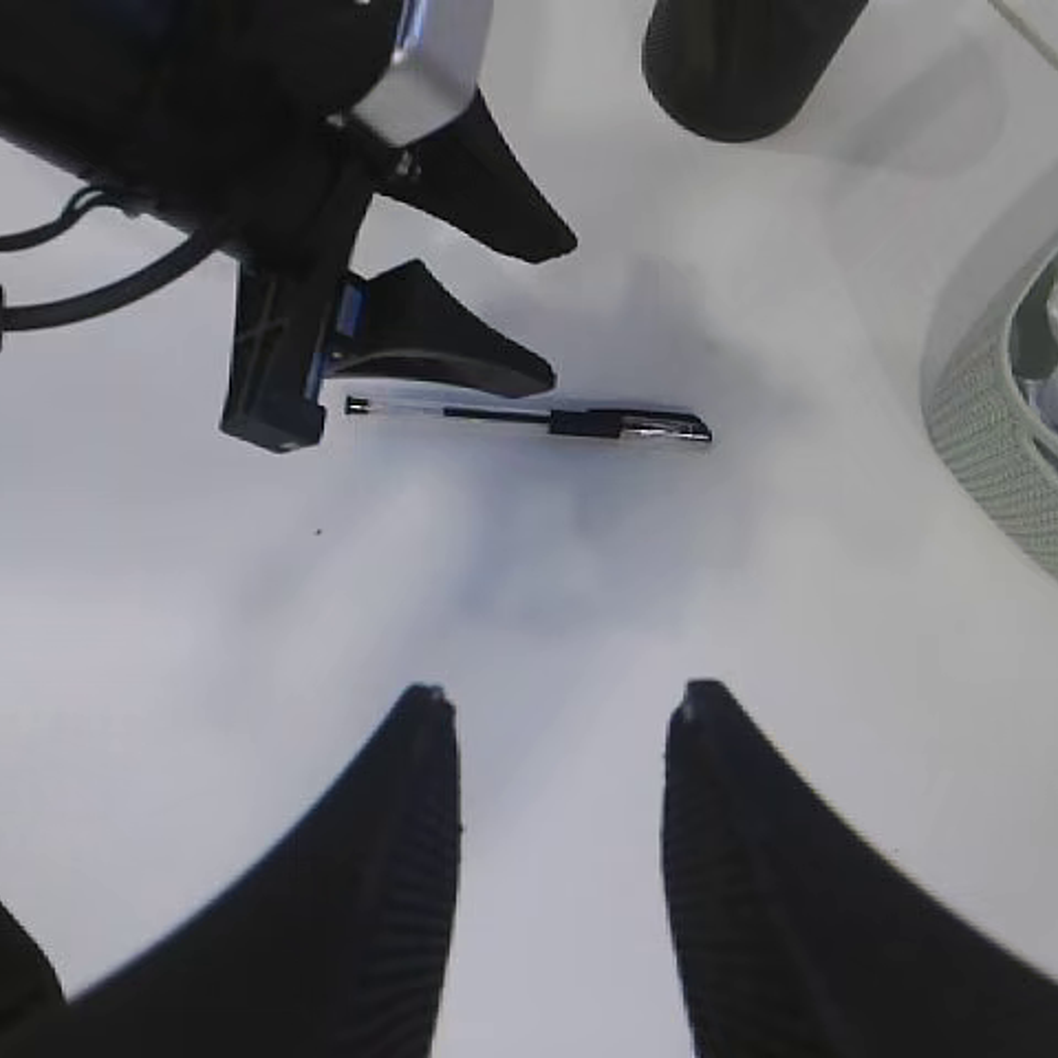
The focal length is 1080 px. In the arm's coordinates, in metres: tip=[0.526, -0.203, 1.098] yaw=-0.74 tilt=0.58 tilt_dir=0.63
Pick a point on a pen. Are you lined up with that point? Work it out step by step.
Pen: pixel (605, 424)
Where the gripper would land: (445, 658)
Error right in the image ≈ 0.066 m
Error up in the image ≈ 0.095 m
Image right, in the arm's axes = (cos(yaw), sin(yaw)) = (cos(-0.74), sin(-0.74)) = (0.738, -0.674)
Image up, in the arm's axes = (-sin(yaw), cos(yaw)) = (0.674, 0.738)
Move = error right · image right + error up · image up = 0.066 · (0.738, -0.674) + 0.095 · (0.674, 0.738) = (0.113, 0.026) m
New position = tip + move = (0.526, -0.203) + (0.113, 0.026) = (0.639, -0.177) m
Distance to move = √(0.113² + 0.026²) = 0.116 m
Lined up (within 0.02 m)? 0.116 ≥ 0.02, so no
